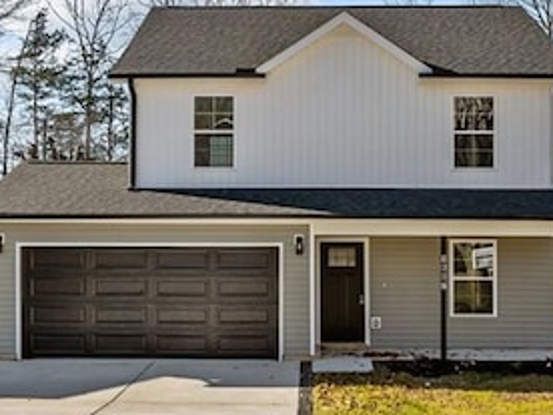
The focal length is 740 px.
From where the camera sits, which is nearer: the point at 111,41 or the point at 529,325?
the point at 529,325

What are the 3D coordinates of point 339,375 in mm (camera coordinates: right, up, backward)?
(1003, -2680, -11833)

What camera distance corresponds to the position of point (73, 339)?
43.8 feet

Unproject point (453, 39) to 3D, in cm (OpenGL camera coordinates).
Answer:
(363, 344, -1520)

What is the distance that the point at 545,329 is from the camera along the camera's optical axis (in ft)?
44.7

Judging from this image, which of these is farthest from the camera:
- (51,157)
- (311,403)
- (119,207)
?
(51,157)

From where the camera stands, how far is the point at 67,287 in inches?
525

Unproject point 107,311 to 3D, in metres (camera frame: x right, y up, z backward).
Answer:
(-3.02, -1.86, -13.31)

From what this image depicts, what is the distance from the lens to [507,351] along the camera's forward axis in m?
13.3

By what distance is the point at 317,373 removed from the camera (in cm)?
1193

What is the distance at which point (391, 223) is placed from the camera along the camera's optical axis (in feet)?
41.2

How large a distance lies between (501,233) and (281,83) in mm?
4874

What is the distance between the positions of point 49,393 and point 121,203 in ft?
12.7

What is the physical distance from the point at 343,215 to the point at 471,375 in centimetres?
333

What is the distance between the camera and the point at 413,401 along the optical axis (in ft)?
33.5

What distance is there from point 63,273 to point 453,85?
7962mm

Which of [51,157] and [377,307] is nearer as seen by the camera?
[377,307]

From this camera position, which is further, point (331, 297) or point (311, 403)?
point (331, 297)

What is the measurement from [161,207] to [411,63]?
5282 millimetres

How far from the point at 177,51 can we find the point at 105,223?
401cm

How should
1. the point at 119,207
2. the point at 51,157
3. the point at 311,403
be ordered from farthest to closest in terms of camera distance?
the point at 51,157 → the point at 119,207 → the point at 311,403

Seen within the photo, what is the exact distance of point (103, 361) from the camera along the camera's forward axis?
13.0 metres

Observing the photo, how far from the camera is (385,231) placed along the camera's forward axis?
41.6 ft
